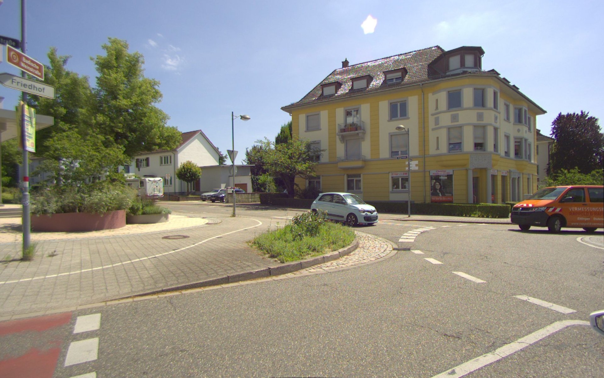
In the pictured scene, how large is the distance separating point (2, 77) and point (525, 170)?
143ft

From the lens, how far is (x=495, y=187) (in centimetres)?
2868

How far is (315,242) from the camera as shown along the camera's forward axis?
754cm

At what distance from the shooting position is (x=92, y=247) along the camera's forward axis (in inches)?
282

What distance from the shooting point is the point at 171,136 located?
87.3ft

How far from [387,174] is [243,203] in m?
14.0

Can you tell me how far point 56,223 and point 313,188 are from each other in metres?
22.1

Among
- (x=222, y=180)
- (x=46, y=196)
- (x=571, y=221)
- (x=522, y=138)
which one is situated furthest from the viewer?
(x=222, y=180)

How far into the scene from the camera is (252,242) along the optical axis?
7944 mm

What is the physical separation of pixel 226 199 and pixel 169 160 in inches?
707

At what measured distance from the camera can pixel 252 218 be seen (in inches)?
613

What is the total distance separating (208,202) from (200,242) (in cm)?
2399

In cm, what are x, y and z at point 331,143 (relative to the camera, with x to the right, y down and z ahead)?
(284, -482, 3256)

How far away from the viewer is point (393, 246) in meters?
9.18

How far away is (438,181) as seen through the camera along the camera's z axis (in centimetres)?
2760

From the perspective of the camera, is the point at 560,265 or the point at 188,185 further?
the point at 188,185

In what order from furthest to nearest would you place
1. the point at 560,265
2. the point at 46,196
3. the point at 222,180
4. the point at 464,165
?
the point at 222,180 > the point at 464,165 > the point at 46,196 > the point at 560,265

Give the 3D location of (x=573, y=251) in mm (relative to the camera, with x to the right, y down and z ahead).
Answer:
(6606, 1423, 7619)

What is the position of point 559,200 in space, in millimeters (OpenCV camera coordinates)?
(10457, 364, 12685)

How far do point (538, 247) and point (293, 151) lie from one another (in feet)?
85.6

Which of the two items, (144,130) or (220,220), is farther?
(144,130)

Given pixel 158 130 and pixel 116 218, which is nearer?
pixel 116 218

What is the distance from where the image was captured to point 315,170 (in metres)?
33.5
